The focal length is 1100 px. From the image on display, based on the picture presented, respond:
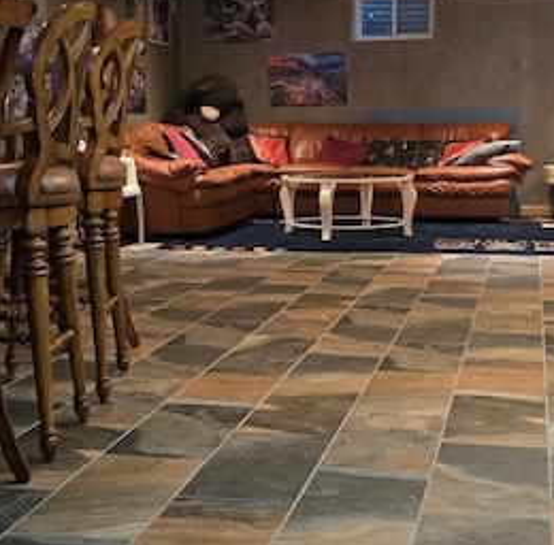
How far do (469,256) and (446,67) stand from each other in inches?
178

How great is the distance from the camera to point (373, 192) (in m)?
9.54

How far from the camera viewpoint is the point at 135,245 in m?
7.75

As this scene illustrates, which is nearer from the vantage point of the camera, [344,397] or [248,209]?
[344,397]

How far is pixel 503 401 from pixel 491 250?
4058 mm

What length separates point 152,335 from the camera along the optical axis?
4431 millimetres

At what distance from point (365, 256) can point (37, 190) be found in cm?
439

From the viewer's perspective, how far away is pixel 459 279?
602 cm

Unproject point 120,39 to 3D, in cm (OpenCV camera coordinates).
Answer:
(-49, -73, 342)

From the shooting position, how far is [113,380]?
3671mm

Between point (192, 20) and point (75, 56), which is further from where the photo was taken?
point (192, 20)

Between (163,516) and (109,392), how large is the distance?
1.01 metres

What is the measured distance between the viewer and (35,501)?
99.8 inches

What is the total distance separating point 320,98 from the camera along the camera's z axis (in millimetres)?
11406

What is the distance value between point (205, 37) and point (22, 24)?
362 inches

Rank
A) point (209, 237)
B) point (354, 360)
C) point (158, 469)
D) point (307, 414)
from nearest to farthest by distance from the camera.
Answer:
1. point (158, 469)
2. point (307, 414)
3. point (354, 360)
4. point (209, 237)

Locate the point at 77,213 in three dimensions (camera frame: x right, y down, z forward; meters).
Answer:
(-0.61, -0.18, 3.39)

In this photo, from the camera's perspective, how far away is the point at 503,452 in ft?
9.40

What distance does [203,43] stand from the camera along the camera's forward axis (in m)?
11.5

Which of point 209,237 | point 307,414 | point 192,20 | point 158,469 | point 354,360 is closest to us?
point 158,469

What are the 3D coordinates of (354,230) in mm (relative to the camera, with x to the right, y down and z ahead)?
(604, -326, 8474)

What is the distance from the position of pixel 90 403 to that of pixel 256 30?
27.8 ft

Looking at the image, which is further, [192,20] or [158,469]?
[192,20]
